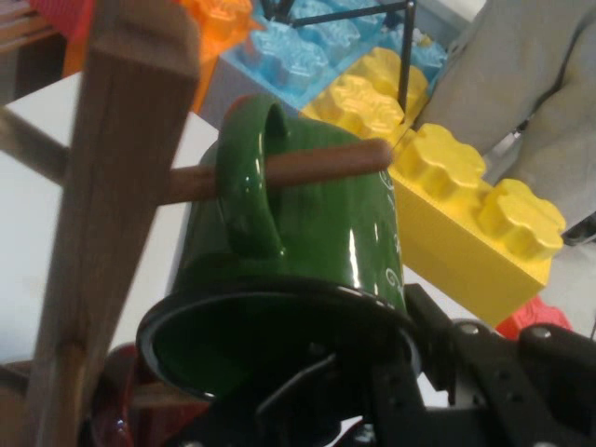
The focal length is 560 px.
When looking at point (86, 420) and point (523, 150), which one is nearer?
point (86, 420)

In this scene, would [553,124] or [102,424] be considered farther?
[553,124]

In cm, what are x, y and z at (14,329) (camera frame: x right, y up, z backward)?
(-18.7, -7.0, -37.5)

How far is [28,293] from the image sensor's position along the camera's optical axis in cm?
39.5

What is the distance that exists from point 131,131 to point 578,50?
2.870 ft

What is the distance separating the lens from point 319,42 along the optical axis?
3.107 ft

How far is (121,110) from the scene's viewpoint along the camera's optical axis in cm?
9.7

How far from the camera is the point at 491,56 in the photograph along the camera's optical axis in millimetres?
903

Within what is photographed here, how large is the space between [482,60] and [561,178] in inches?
8.90

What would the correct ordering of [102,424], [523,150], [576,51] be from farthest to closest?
[523,150], [576,51], [102,424]

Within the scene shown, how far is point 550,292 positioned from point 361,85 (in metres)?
1.075

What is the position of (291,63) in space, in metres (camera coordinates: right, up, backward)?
(-0.012, 0.238, -0.844)

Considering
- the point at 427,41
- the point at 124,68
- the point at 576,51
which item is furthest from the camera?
the point at 427,41

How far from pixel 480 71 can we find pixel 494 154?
0.231 meters

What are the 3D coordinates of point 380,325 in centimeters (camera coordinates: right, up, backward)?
(2.0, -2.6, -14.1)

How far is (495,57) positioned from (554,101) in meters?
0.114

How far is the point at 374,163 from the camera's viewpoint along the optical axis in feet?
0.469

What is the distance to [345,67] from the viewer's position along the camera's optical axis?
0.979 meters

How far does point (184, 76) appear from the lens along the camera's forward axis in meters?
0.095

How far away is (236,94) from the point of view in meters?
0.868

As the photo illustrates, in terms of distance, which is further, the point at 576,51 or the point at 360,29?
the point at 360,29

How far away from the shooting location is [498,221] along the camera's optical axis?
82.4cm

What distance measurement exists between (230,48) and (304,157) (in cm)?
77.3
